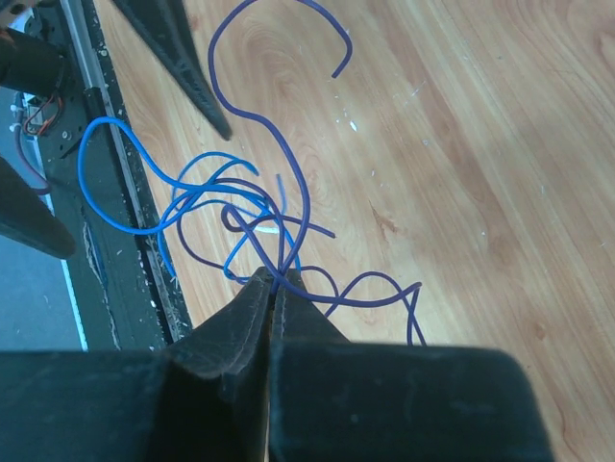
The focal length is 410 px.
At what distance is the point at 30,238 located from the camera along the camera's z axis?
155mm

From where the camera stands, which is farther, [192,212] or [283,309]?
[192,212]

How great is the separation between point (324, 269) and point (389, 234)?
0.057m

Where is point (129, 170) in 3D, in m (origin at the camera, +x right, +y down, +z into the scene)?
(-0.188, -0.064, 0.426)

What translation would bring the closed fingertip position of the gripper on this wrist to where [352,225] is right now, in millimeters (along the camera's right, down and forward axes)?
(45, -21, 152)

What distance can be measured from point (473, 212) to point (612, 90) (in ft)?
0.311

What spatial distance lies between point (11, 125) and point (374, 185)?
51.9 centimetres

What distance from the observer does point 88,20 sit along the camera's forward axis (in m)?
0.461

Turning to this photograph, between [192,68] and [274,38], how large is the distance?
0.216 meters

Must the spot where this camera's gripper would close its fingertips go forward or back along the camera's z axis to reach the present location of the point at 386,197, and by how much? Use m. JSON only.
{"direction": "forward", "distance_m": 0.139}

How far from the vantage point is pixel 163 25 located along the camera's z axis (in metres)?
0.129

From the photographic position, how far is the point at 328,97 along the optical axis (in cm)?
31.0

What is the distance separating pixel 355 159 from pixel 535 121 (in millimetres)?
114

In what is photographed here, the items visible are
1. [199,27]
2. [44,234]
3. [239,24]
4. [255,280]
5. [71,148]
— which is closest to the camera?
[255,280]

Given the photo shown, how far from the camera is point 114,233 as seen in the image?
427 millimetres

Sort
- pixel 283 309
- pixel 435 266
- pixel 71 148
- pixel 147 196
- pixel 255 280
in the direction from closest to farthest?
pixel 283 309, pixel 255 280, pixel 435 266, pixel 147 196, pixel 71 148

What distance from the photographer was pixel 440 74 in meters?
0.271

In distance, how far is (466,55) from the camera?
26.3 cm

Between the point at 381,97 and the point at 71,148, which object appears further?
the point at 71,148

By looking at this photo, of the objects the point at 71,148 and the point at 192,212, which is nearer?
the point at 192,212

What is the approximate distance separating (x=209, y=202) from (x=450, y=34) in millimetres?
230

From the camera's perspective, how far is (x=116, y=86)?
43.4cm

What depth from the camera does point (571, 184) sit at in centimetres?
23.6

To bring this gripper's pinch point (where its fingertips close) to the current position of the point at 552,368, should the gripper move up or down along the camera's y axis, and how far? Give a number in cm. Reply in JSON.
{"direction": "down", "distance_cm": 6.1}

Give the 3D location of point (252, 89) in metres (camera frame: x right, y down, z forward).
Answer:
(-0.047, -0.119, 0.345)

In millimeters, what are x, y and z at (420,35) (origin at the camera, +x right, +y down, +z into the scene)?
(75, -131, 277)

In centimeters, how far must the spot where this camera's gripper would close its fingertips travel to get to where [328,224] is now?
16.5
